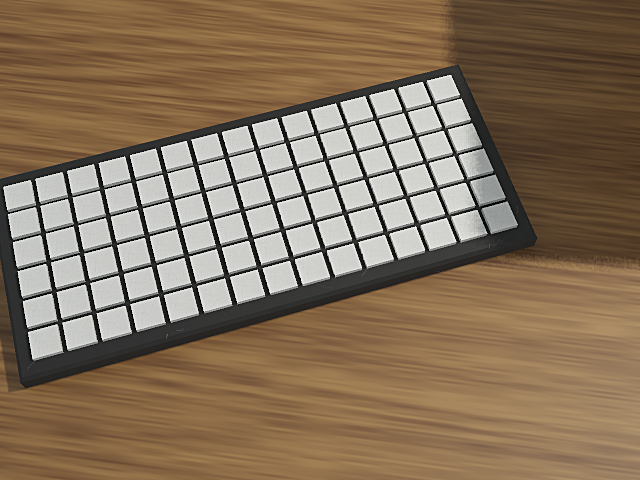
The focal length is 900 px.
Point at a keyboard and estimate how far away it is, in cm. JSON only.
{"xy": [250, 222], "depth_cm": 52.1}
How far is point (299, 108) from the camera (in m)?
0.56
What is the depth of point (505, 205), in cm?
52.6
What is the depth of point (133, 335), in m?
0.49
